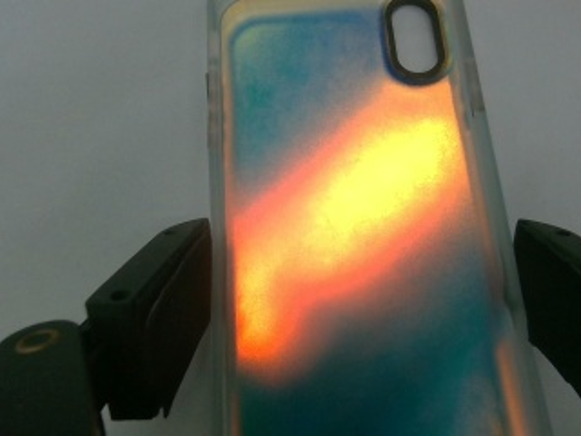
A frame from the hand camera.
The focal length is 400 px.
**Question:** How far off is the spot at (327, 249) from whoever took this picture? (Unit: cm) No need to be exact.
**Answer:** 8 cm

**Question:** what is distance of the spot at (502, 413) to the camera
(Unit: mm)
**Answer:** 74 mm

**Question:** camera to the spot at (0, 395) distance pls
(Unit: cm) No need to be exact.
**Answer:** 6 cm

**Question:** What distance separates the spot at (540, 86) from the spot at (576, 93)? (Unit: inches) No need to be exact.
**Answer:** 1 in

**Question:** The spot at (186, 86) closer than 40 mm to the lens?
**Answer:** Nope

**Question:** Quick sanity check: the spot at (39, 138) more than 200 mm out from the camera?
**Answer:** Nope

